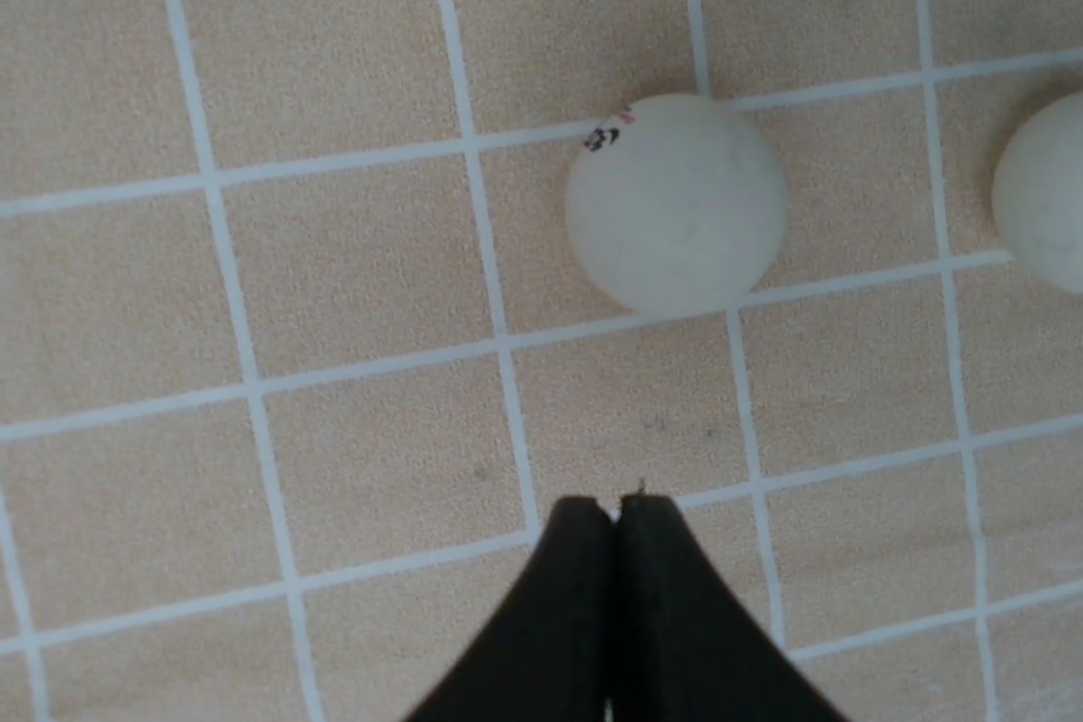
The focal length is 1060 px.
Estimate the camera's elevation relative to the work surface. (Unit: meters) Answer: 0.203 meters.
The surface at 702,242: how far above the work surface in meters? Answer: 0.037 meters.
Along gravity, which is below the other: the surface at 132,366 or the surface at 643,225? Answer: The surface at 132,366.
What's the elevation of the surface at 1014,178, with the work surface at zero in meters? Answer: 0.019 meters.
